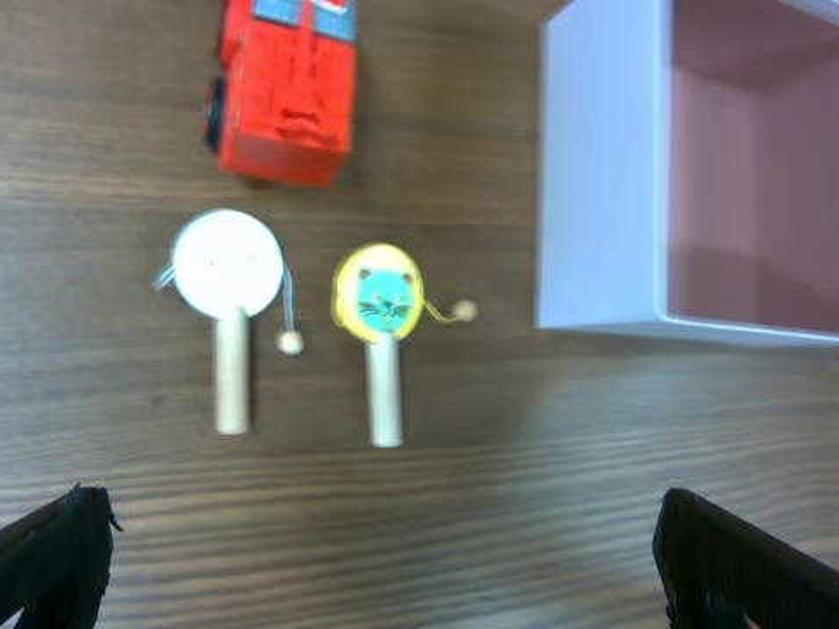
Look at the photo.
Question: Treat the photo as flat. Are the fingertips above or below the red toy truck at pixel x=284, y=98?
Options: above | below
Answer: below

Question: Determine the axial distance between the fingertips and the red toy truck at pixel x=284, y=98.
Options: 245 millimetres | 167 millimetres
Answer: 167 millimetres

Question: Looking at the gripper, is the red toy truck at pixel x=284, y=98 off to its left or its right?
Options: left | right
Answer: left

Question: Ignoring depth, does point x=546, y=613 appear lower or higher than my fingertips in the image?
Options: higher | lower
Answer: lower

